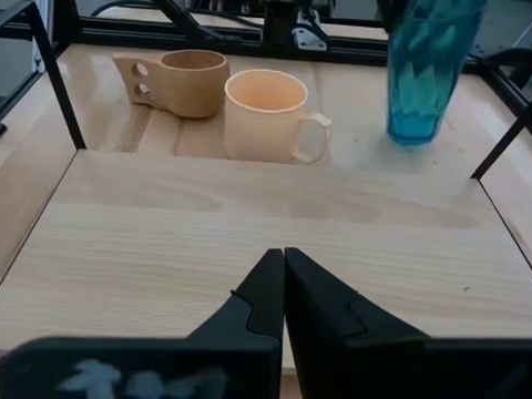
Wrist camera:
fingertips to the teal tumbler @ <420, 67>, forward component along the gripper's axis only? Tell me briefly. -> About 300 millimetres along the axis.
What left/right and up/down correction puts the teal tumbler @ <420, 67> dead ahead of the jaws? Answer in a sentence. -> Move 169 millimetres right and 56 millimetres up to align with the teal tumbler @ <420, 67>.
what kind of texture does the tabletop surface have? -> It has a light wood grain.
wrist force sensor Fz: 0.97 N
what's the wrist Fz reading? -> The wrist force sensor reads 0.97 N on Fz.
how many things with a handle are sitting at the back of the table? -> There are two cups with handles.
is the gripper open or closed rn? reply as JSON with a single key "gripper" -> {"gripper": "closed"}
